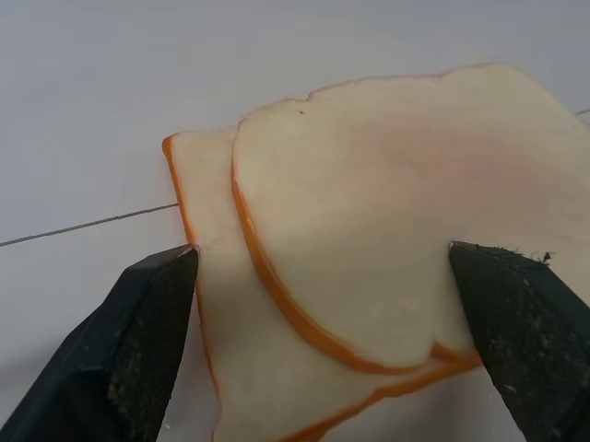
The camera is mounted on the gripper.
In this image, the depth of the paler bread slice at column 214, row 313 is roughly 9.4 cm.
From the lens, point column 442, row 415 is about 9.3 cm away.
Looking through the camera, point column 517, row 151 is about 13.5 cm away.
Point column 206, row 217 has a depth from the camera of 10.9 cm.
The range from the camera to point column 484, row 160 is 12.8 cm.
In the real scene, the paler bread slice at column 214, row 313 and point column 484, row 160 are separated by 10.6 cm, point to point.
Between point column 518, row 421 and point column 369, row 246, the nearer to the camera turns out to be point column 518, row 421.
